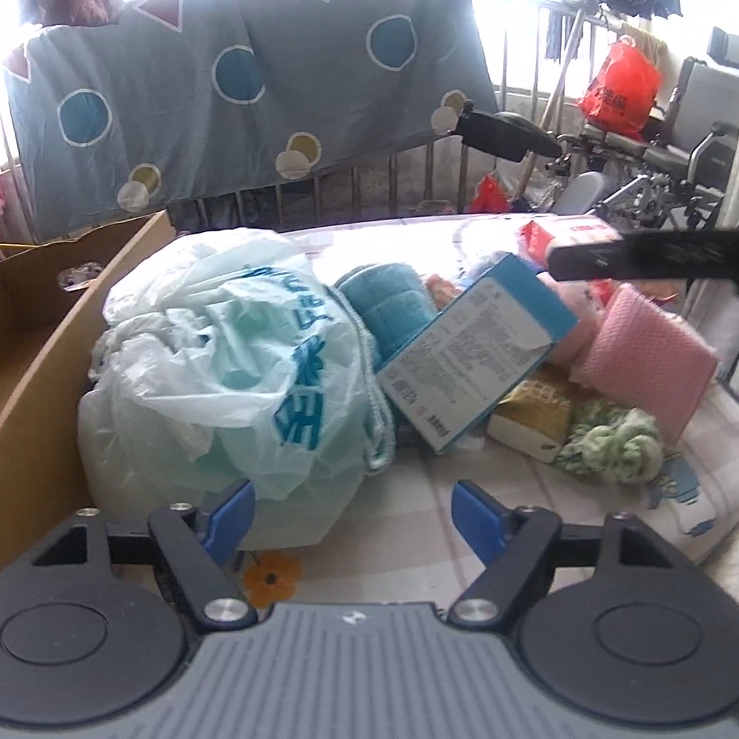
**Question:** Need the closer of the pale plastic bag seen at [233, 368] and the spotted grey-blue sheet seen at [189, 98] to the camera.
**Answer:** The pale plastic bag.

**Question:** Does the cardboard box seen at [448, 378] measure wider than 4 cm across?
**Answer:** Yes.

